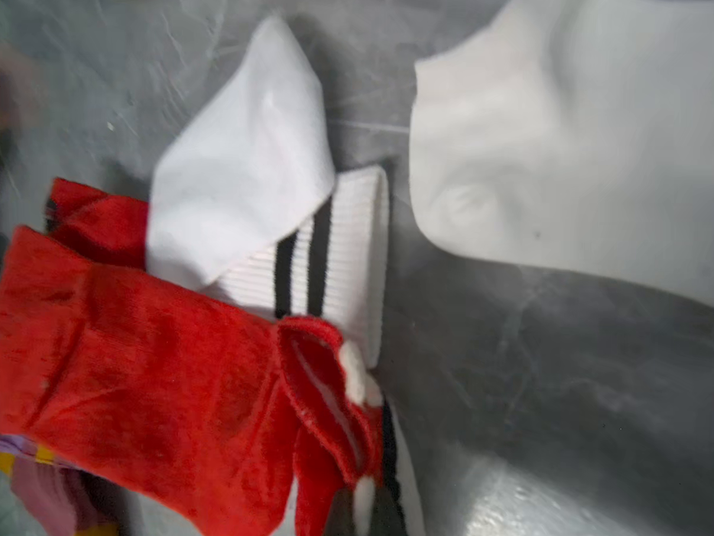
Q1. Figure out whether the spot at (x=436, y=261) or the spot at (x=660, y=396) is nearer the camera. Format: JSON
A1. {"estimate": "spot at (x=660, y=396)"}

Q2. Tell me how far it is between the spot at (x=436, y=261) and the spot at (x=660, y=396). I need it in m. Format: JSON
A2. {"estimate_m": 0.075}

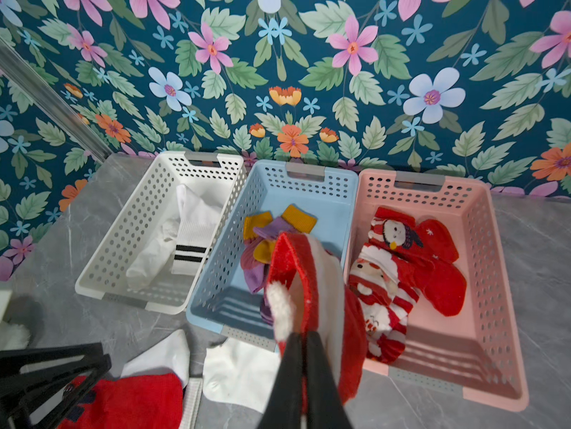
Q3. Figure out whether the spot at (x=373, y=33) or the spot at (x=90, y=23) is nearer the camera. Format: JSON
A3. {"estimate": "spot at (x=373, y=33)"}

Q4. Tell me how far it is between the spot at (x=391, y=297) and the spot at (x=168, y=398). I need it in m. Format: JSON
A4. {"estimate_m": 0.363}

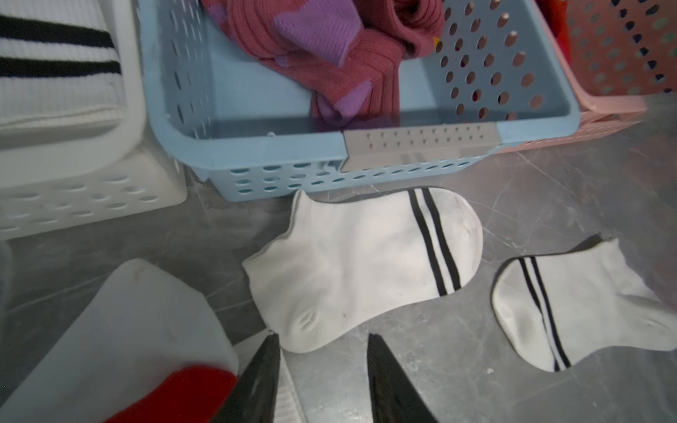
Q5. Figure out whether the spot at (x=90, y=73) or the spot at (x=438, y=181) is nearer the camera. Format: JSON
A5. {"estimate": "spot at (x=90, y=73)"}

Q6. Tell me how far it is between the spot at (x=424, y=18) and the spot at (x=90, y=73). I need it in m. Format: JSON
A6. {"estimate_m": 0.226}

